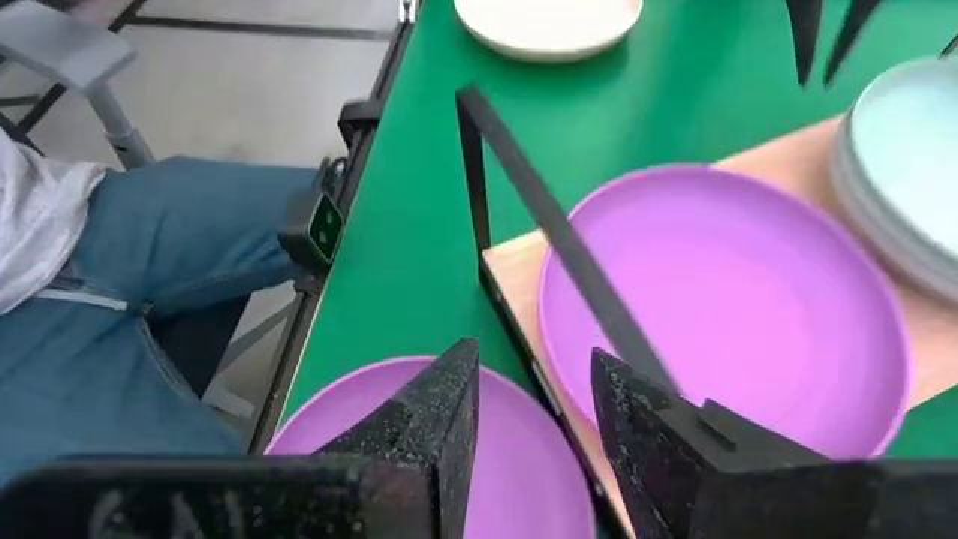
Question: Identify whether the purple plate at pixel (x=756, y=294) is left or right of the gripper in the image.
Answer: right

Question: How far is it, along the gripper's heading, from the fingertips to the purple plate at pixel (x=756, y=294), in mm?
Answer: 178

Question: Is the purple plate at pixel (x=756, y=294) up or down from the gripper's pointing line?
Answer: down

